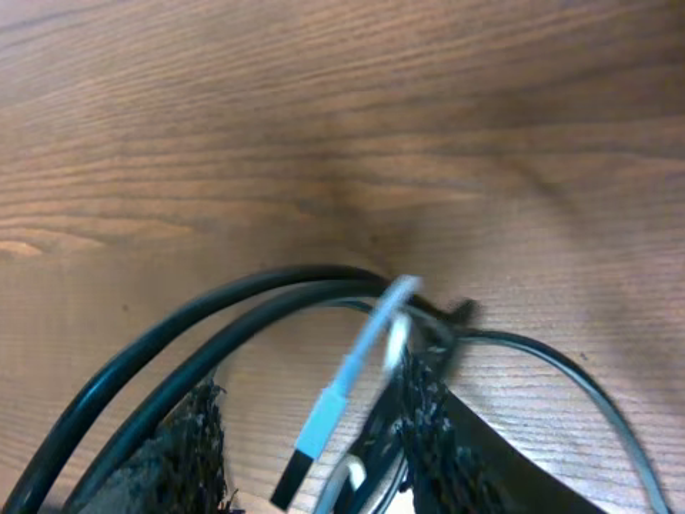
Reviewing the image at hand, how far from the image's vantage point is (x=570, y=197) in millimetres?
238

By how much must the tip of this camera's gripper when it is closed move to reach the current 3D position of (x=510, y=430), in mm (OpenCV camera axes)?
(93, 52, 145)

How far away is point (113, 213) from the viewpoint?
34.1cm

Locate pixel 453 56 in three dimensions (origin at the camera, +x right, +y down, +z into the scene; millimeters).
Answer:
(60, -111, 262)

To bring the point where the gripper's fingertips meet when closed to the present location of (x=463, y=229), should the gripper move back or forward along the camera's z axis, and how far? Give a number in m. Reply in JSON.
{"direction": "forward", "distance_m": 0.159}

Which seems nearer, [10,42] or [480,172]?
[480,172]

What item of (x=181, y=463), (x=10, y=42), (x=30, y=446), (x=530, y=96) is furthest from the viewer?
(x=10, y=42)

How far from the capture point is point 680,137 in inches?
8.84

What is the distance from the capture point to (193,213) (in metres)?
0.315

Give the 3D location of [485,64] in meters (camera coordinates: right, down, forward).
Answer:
(0.076, -0.103, 0.255)

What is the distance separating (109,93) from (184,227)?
0.138 m

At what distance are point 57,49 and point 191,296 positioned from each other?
0.263 meters

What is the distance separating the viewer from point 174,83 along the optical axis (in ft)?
1.078

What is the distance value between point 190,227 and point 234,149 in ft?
0.205

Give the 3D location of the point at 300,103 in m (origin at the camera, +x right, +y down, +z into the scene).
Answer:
(-0.027, -0.097, 0.292)

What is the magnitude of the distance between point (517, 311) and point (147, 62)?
31.1 centimetres

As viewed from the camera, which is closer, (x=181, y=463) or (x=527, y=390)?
(x=181, y=463)

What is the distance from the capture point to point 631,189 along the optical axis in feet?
0.753

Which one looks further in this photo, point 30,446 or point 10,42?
point 10,42

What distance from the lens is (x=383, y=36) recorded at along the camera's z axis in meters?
0.276

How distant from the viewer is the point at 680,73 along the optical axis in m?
0.226

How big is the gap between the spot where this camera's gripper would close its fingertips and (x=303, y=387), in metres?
0.190

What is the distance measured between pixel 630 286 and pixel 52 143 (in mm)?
422

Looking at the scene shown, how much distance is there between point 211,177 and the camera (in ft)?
1.022

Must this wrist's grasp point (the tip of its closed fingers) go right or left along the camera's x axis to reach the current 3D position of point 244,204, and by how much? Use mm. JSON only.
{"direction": "left", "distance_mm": 55}

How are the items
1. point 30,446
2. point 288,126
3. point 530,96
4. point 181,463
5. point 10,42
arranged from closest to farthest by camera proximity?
point 181,463 < point 530,96 < point 288,126 < point 30,446 < point 10,42
